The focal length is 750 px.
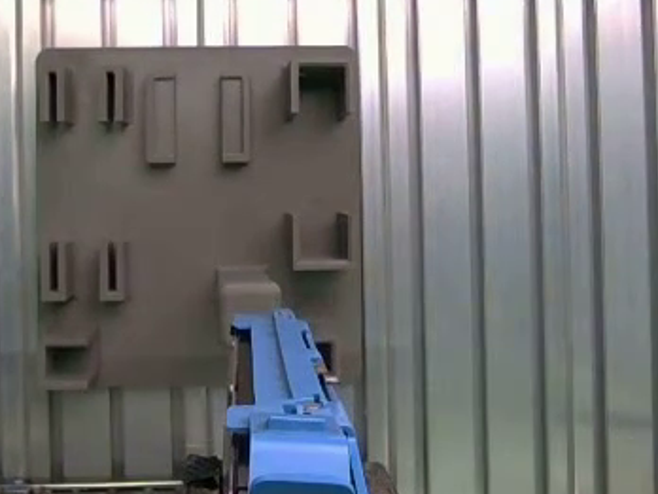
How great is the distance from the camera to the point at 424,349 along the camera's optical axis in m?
0.51

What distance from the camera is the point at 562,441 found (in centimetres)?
52.9

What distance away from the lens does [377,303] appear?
0.50 m

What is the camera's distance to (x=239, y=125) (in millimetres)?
465

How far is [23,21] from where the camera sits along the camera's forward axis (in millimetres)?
456

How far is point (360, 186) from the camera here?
1.604 feet

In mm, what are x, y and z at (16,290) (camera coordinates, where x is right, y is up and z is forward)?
(-203, -29, 469)

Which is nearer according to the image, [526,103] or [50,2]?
[50,2]

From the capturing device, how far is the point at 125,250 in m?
0.46

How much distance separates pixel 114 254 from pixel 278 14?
0.19m

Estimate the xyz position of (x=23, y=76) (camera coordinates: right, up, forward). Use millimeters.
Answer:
(-198, 110, 459)

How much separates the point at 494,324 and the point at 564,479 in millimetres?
114

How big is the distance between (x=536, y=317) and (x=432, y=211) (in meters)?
0.10

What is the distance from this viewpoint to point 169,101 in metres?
0.46

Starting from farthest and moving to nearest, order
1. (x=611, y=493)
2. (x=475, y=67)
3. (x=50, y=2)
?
(x=611, y=493), (x=475, y=67), (x=50, y=2)

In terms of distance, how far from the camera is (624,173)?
1.705ft

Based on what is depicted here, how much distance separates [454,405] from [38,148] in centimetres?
31.9

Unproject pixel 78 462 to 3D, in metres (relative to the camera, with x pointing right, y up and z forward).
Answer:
(-0.163, -0.140, 0.484)

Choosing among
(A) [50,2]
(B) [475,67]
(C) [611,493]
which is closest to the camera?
(A) [50,2]

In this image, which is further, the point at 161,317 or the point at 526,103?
the point at 526,103

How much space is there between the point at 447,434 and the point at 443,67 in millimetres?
242

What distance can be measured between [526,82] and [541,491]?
0.890 ft

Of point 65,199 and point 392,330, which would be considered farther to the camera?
point 392,330
